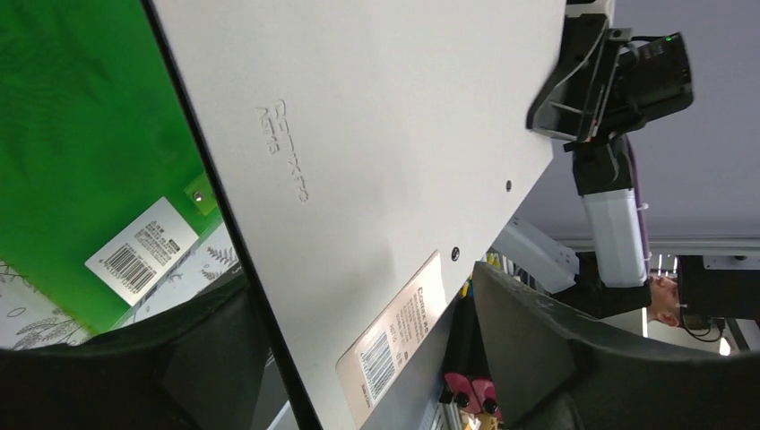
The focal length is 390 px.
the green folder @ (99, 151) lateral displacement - left 0.19 m
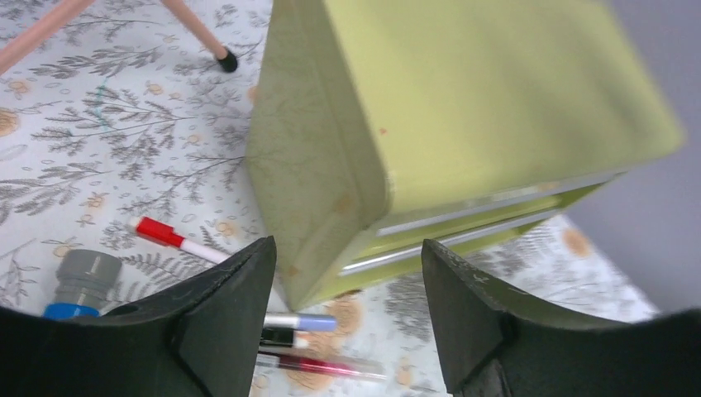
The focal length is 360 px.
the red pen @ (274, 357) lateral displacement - left 0.05 m
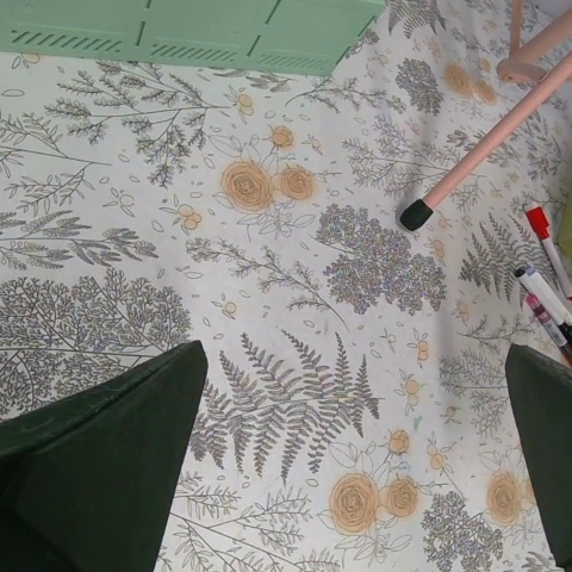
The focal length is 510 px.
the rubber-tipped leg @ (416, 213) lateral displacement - right 0.05 m
